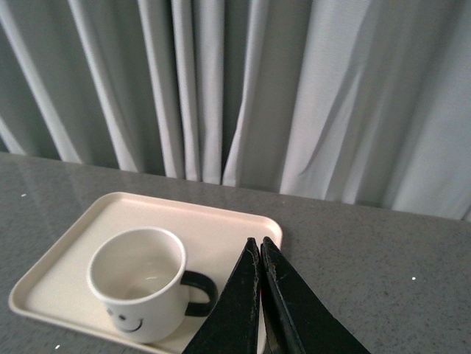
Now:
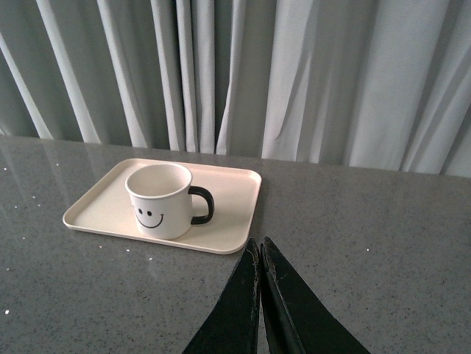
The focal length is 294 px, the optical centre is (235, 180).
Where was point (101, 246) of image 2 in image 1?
[58, 346]
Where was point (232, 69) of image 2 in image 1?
[247, 85]
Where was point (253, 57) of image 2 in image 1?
[276, 67]
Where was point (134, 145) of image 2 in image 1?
[121, 168]
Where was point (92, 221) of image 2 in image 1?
[51, 299]
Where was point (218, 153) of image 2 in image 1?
[226, 183]
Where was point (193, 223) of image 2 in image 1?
[188, 314]
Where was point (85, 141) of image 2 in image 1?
[63, 160]
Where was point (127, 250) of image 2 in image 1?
[94, 353]
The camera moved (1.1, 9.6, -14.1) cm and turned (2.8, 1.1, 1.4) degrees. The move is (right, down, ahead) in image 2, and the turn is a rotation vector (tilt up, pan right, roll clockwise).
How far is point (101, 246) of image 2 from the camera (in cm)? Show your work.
Same point in image 1: (58, 346)
Lens distortion: small
With the camera's turn undone = (58, 346) rotated by (-2.8, -1.1, -1.4) degrees = (49, 372)
Disparity in y = 372 - 246 = 126 px
Pixels from centre = 372 - 180 = 192 px
Depth = (focal length * move down - pixels from centre * move ahead) / disparity = (294 * 9.6 - 192 * (-14.1)) / 126 = (2822.4 - (-2707.2)) / 126 = 5529.6 / 126 = 43.9 cm
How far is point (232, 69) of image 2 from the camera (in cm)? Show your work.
Same point in image 1: (247, 85)
Lens distortion: small
With the camera's turn undone = (247, 85) rotated by (-2.8, -1.1, -1.4) degrees = (239, 100)
Disparity in y = 100 - 69 = 31 px
Pixels from centre = 100 - 180 = -80 px
Depth = (focal length * move down - pixels from centre * move ahead) / disparity = (294 * 9.6 - (-80) * (-14.1)) / 31 = (2822.4 - 1128) / 31 = 1694.4 / 31 = 54.7 cm
